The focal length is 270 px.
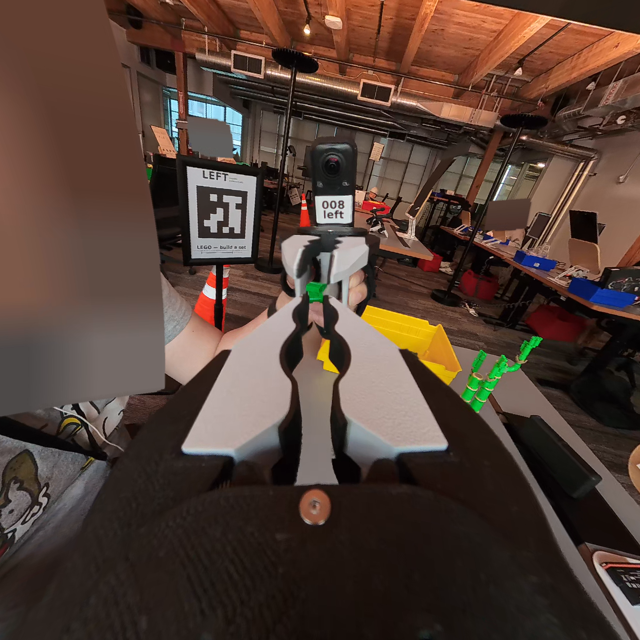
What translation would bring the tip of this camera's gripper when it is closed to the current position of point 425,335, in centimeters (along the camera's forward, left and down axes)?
(58.5, -29.1, 5.7)

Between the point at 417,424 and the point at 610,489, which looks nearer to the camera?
the point at 417,424

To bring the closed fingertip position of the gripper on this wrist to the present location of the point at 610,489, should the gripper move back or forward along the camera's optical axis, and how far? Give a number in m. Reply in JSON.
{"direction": "forward", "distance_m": 0.331}

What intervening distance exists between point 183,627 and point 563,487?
2.156ft

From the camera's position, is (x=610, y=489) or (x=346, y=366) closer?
(x=346, y=366)

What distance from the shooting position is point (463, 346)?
8.068ft

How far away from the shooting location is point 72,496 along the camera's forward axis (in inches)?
12.39

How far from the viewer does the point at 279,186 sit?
2.704m

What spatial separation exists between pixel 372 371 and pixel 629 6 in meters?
3.455

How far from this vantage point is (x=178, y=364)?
407 mm

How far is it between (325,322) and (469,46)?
686.5 centimetres

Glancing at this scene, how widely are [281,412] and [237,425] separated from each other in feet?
0.038

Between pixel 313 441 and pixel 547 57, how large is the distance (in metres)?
7.007

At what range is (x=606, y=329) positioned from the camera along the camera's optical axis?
7.865 feet

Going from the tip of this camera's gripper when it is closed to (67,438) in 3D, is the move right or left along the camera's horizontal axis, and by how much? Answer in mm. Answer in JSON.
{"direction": "left", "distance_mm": 290}

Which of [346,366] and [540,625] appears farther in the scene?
[346,366]

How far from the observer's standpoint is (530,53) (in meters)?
4.300

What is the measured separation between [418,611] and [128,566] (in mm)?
45

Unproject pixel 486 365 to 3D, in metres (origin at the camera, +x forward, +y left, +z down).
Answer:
(0.789, -0.490, 0.133)

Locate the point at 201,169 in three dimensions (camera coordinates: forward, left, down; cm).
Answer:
(74.3, 32.7, -41.7)

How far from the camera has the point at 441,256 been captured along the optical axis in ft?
16.232

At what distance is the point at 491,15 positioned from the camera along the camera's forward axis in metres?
3.742

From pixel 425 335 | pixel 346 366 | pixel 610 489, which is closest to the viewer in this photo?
pixel 346 366

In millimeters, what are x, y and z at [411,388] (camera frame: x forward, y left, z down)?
(79, -27, 20)

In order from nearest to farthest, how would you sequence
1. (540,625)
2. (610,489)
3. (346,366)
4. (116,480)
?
(540,625), (116,480), (346,366), (610,489)

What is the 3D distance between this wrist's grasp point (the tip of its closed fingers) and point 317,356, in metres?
0.461

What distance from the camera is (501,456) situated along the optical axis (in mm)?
62
